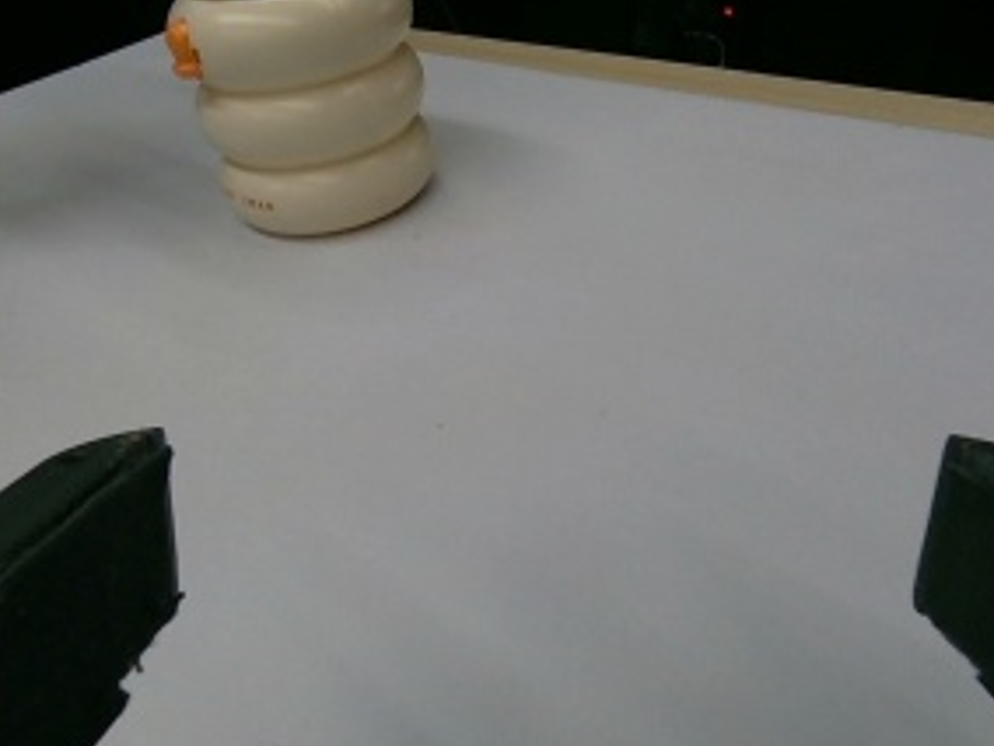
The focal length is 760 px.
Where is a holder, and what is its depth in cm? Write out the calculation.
Location: (309, 117)
Endpoints: (199, 112), (422, 84)
Size in the image = √((422 - 199)² + (112 - 84)²) = 225 px
Physical size ≈ 9.5 cm
Depth = focal length · physical size / size in the image = 760 · 9.5 / 225 = 32.1 cm
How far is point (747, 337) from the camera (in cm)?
25.6
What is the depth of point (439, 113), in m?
0.445
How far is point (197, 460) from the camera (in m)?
0.246
